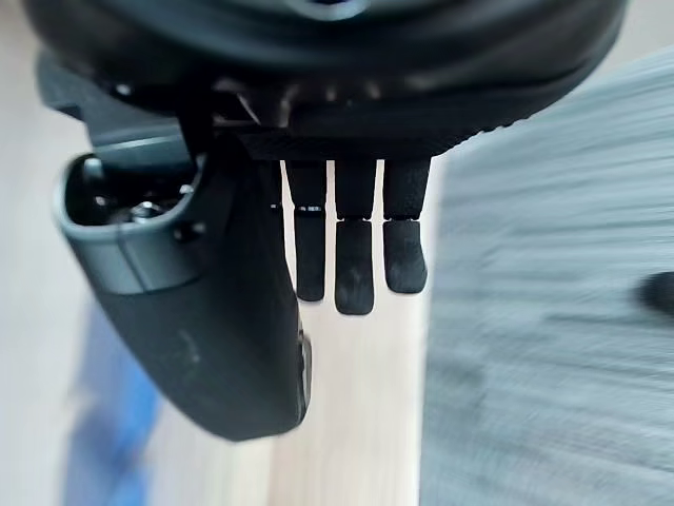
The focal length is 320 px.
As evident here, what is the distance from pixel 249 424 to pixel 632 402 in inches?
23.12

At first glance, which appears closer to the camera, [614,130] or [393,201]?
[393,201]

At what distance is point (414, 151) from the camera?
0.103m

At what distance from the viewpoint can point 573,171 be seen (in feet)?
1.719

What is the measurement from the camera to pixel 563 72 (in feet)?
0.164

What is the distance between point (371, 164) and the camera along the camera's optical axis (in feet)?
0.386

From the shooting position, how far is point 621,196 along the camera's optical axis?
48.2 centimetres

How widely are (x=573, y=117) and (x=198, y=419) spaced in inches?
26.80

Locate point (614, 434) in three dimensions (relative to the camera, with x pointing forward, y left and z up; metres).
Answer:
(0.447, -0.387, -0.256)

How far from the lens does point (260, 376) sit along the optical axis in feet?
0.233

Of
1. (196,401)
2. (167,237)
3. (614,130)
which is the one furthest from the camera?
(614,130)

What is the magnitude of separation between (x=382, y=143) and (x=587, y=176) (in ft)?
1.888

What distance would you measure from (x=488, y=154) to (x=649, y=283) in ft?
1.061

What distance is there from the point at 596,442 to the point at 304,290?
0.561 metres

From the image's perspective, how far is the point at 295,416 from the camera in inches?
3.51

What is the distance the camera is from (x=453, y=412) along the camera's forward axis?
578 mm

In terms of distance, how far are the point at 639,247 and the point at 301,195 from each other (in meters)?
0.563

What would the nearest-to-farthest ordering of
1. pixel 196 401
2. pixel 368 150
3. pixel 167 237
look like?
pixel 167 237 → pixel 196 401 → pixel 368 150

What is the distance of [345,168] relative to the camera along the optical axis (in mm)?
118

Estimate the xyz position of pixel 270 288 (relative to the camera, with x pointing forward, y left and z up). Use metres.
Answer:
(0.067, 0.016, -0.007)

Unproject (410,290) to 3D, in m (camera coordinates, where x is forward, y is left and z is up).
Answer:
(0.131, -0.027, -0.014)

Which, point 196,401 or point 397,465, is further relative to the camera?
point 397,465

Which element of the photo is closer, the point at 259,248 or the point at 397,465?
the point at 259,248
